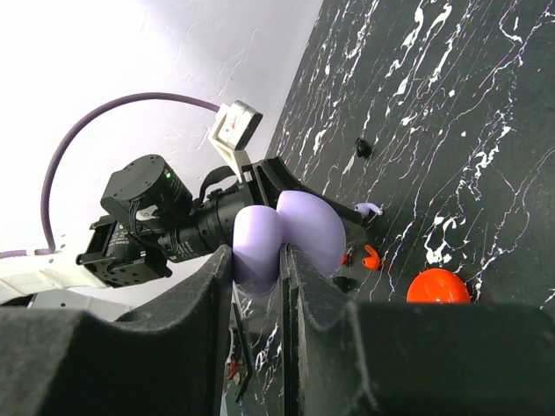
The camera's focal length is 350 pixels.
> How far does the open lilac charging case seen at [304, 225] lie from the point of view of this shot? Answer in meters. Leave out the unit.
0.145
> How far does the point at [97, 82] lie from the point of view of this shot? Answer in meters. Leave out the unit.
0.696
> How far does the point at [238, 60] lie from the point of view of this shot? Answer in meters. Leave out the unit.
0.742
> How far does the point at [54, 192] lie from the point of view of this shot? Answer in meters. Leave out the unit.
0.750
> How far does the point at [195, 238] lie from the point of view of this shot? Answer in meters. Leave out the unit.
0.346
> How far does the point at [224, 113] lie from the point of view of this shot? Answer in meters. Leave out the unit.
0.317
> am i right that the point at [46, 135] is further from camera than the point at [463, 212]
yes
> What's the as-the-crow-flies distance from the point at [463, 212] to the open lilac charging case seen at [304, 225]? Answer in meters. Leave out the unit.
0.176
